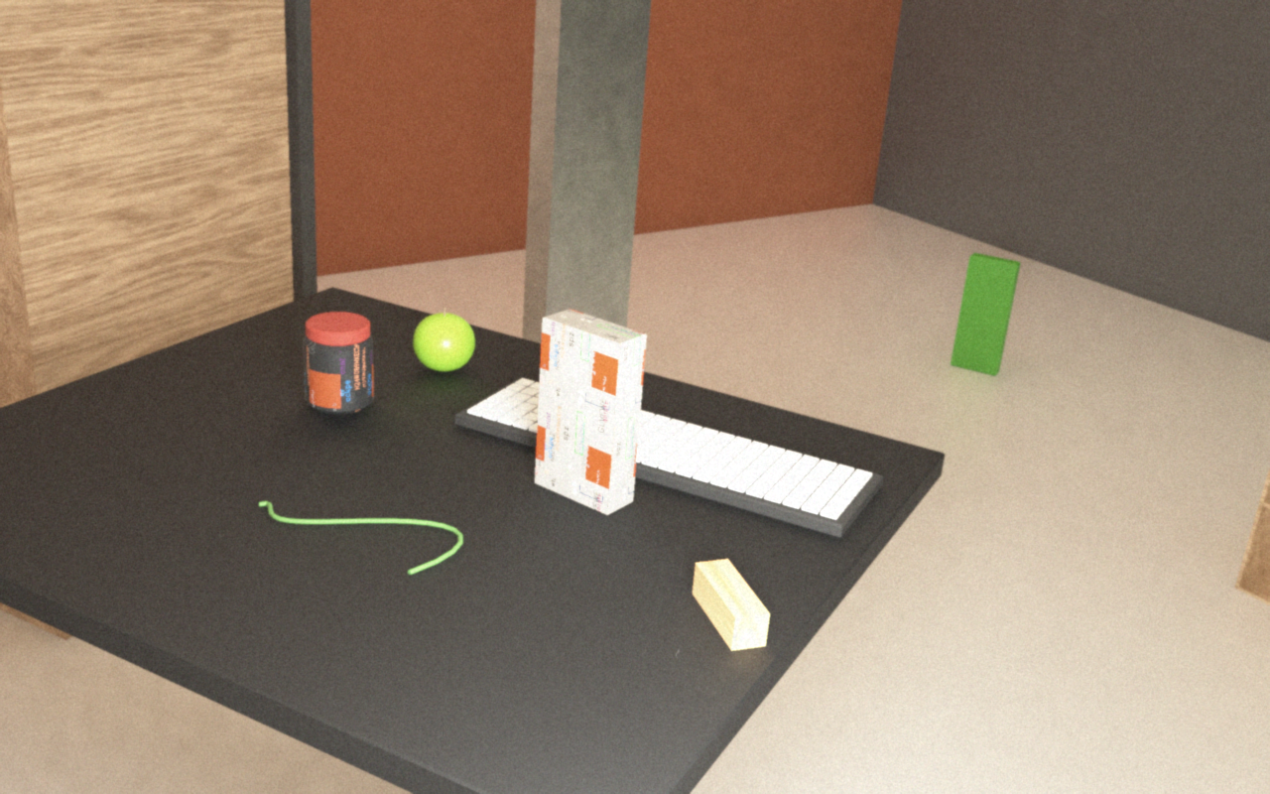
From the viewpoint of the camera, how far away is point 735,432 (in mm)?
1435

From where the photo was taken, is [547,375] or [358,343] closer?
[547,375]

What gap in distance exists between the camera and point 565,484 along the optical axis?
1.261m

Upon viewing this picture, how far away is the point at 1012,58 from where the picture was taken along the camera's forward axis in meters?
4.716

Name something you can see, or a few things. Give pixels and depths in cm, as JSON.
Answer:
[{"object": "box", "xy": [589, 409], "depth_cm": 121.3}]

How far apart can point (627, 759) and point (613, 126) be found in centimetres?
182.5

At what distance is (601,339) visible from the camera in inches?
46.49

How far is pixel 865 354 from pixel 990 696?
163.3cm

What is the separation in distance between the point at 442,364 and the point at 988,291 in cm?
242.4

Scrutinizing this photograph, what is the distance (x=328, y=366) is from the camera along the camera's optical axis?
1373 millimetres

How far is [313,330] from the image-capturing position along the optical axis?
4.489 ft

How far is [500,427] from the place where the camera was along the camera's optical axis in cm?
137.1

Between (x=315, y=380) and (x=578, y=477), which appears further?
(x=315, y=380)

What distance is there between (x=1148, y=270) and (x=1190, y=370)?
69.8 cm

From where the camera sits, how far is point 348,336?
4.488 feet

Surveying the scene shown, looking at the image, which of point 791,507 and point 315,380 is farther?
point 315,380

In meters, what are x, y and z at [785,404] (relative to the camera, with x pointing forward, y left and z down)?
(3.375, -0.388, 0.019)

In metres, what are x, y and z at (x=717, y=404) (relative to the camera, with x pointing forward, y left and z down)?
(1.502, -0.095, 0.009)
